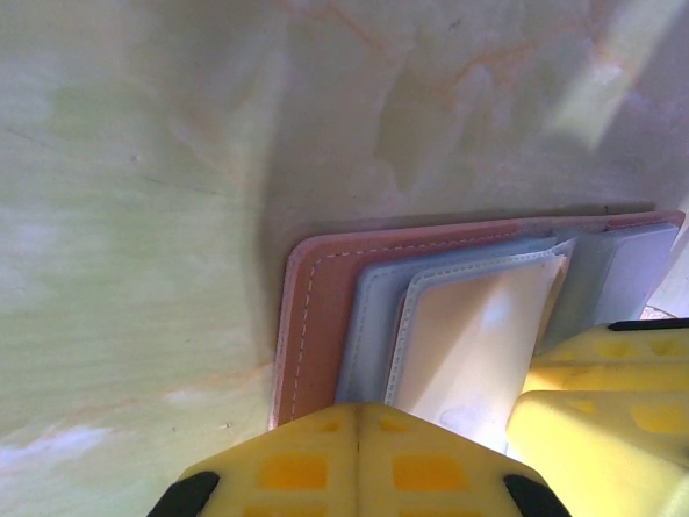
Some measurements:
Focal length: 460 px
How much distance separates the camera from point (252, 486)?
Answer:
0.062 m
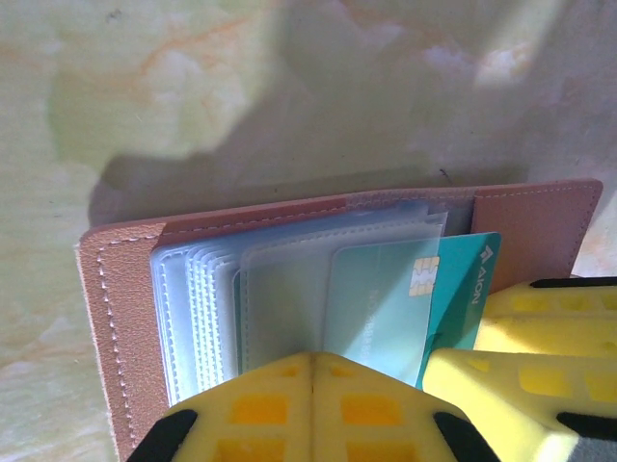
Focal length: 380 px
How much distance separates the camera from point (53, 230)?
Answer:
0.068 m
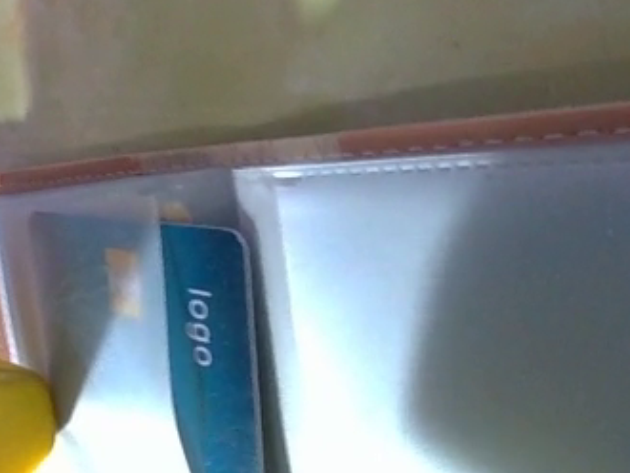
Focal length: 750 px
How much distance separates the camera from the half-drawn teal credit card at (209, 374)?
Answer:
0.105 m
